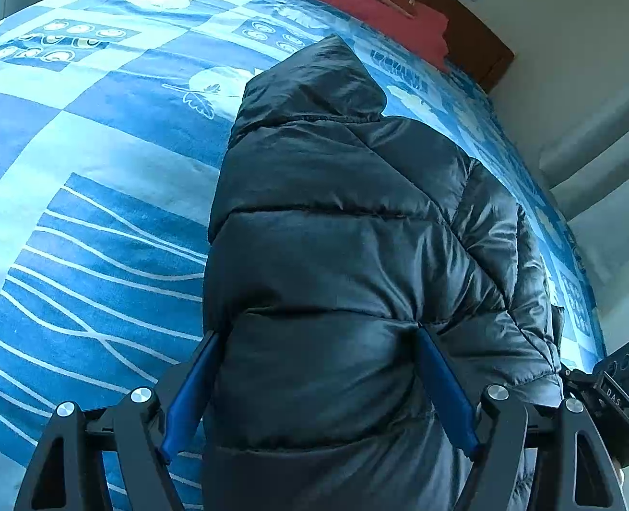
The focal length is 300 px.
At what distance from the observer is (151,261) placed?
12.0 cm

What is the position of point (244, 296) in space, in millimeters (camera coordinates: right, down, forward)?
(-25, 15, 104)

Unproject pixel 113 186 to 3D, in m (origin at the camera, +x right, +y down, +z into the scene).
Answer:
(-0.103, -0.035, 0.124)

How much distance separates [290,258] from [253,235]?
0.71 inches

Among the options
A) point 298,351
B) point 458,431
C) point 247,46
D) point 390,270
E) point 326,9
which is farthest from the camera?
point 326,9

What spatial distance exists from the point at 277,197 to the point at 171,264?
0.189 ft

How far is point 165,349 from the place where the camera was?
0.349ft

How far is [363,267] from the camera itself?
110 mm

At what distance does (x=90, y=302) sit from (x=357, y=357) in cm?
11.0

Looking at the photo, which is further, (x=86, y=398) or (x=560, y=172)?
(x=560, y=172)

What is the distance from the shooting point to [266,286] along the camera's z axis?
0.338ft

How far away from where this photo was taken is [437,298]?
122mm

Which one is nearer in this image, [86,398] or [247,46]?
[86,398]

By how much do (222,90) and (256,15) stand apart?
0.977ft

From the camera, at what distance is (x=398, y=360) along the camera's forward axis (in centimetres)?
10.4

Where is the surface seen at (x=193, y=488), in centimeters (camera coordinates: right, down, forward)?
(-4.8, 9.1, 8.2)

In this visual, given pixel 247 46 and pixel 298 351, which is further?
pixel 247 46

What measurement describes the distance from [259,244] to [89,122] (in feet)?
0.468

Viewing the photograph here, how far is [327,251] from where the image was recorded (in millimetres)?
110

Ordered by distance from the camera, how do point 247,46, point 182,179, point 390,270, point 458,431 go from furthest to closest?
point 247,46 → point 182,179 → point 390,270 → point 458,431

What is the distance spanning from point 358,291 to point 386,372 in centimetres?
3.2

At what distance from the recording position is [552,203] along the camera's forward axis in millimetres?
732

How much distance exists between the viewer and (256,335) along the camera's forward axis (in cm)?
9.9
